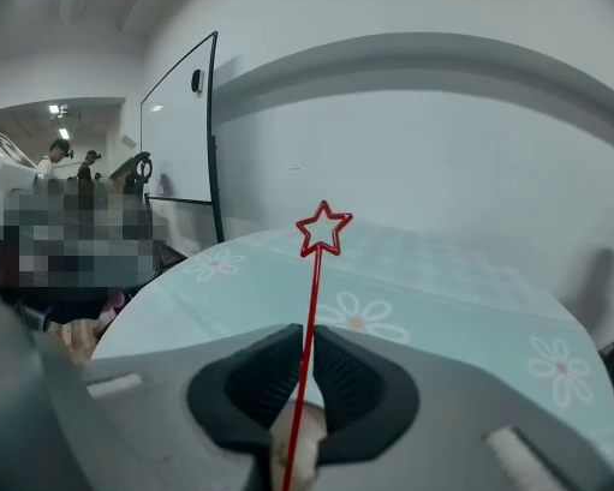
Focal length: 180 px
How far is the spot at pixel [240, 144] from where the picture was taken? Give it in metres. 0.998
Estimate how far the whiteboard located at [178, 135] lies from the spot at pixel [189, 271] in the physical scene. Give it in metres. 0.924
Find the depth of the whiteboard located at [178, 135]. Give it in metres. 0.814
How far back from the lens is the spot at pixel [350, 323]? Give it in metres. 0.272
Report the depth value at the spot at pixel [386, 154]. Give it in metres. 0.649
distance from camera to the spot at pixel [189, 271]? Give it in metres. 0.406
